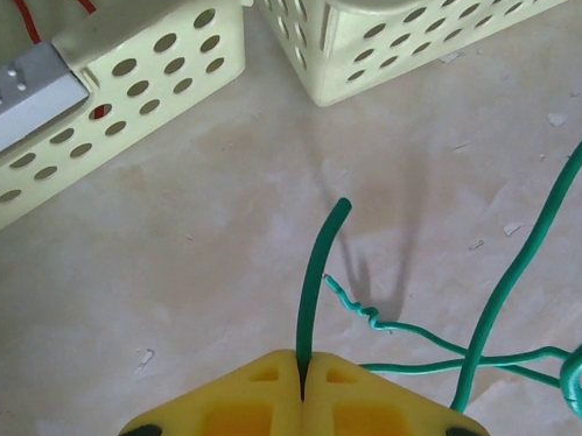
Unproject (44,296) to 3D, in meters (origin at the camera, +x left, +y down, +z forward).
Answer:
(0.095, 0.030, 0.178)

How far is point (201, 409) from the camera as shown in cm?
7.0

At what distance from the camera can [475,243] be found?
18.5cm

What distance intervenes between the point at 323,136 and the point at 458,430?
14.5cm

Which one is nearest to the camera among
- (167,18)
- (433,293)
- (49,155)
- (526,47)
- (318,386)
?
(318,386)

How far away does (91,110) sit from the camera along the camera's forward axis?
14.5 cm

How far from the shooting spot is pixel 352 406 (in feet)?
0.238

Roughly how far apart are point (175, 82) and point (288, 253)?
7.7cm

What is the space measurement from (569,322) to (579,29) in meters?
0.133

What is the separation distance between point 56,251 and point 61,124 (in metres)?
0.064

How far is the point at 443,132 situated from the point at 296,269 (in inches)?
3.39

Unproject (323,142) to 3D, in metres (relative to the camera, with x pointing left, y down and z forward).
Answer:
(-0.014, -0.032, 0.193)

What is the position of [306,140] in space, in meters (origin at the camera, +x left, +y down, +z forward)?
(-0.006, -0.033, 0.193)

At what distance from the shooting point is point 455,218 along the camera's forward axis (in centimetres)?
18.7

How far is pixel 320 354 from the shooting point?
90 mm

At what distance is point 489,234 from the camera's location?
0.611 feet

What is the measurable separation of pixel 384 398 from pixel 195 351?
116 mm

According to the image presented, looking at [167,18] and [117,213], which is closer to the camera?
[167,18]

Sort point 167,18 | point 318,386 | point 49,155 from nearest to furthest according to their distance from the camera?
1. point 318,386
2. point 167,18
3. point 49,155

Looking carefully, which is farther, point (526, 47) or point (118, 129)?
point (526, 47)

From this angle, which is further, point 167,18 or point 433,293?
point 433,293

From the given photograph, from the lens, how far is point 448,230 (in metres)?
0.186

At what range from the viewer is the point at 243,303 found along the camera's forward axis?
179 millimetres
